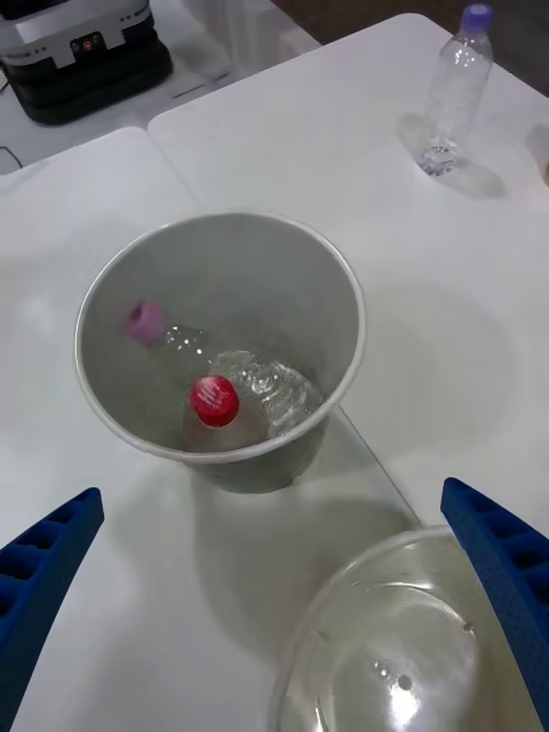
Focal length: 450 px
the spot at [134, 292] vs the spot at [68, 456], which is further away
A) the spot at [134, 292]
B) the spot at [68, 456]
B
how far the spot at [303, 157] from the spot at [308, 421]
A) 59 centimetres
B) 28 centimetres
A
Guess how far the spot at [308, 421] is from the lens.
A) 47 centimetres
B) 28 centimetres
B
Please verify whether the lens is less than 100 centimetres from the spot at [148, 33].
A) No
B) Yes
A
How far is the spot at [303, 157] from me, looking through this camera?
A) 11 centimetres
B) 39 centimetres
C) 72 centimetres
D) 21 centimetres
C
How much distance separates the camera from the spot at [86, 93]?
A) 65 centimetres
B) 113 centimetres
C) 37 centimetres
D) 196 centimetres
D
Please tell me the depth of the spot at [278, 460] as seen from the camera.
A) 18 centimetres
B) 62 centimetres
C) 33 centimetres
C
